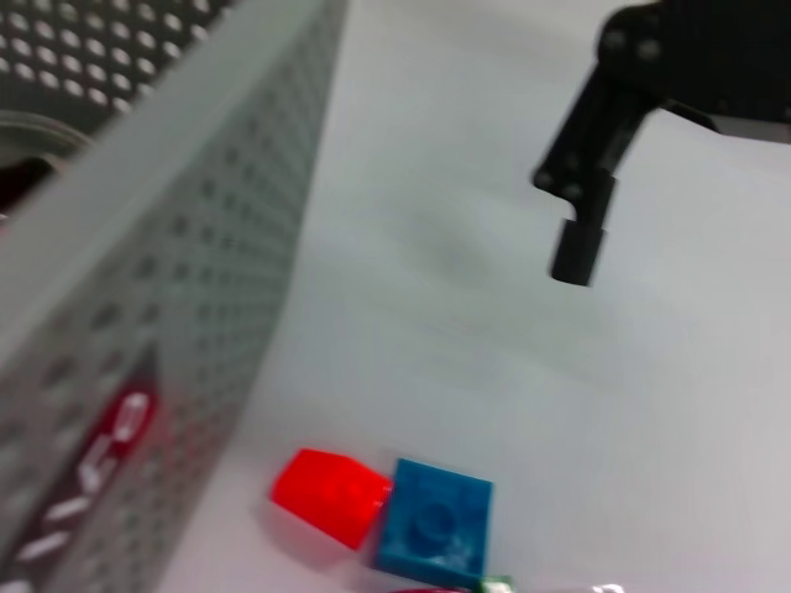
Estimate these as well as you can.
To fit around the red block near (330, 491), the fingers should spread 0.02 metres.
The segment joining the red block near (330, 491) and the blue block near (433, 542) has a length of 0.03 metres.
